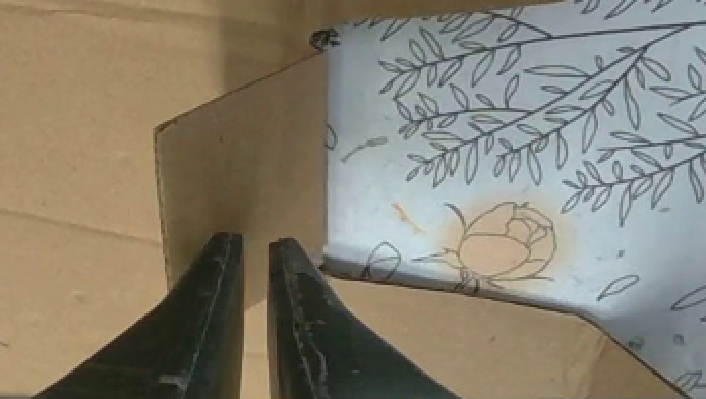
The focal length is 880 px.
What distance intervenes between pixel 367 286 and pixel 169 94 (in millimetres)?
55

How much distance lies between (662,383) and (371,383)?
10.7cm

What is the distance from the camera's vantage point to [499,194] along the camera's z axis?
0.544 ft

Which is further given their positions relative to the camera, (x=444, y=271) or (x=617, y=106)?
(x=444, y=271)

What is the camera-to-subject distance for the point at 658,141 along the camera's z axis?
15.4 centimetres

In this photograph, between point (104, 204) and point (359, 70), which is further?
point (104, 204)

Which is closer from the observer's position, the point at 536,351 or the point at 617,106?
the point at 617,106

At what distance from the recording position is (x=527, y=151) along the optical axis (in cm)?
16.0

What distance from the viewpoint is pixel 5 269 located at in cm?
20.4

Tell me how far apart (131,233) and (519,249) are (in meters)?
0.08

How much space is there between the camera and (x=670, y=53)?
146 mm

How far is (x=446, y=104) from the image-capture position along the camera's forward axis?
0.523 ft

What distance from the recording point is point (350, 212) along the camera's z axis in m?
0.17

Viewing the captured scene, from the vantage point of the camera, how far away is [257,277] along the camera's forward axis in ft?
0.52

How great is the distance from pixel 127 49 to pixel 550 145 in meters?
0.08

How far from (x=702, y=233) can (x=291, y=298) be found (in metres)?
0.08

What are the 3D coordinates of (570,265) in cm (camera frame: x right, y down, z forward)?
(4.0, 1.2, 17.0)

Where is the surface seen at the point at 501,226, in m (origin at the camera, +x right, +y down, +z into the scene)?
(0.027, 0.005, 0.169)

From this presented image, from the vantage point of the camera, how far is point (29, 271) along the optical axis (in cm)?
20.3

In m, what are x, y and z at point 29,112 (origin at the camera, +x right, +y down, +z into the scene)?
(-0.069, -0.018, 0.180)
